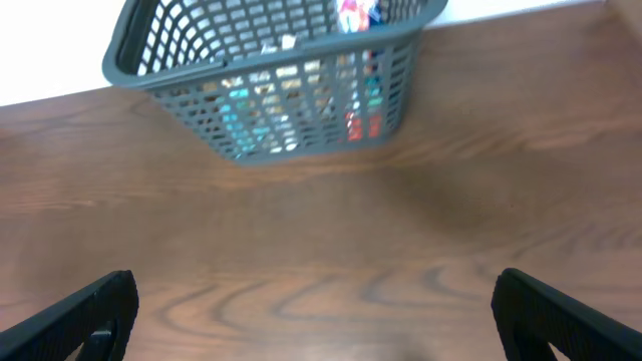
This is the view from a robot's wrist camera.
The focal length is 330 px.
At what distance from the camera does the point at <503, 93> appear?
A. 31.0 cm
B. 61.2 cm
B.
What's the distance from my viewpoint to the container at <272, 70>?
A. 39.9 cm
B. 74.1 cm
A.
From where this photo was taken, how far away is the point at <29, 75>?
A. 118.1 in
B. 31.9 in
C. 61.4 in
B.
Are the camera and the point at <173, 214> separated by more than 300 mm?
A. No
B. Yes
B.
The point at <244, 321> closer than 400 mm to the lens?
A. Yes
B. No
B.
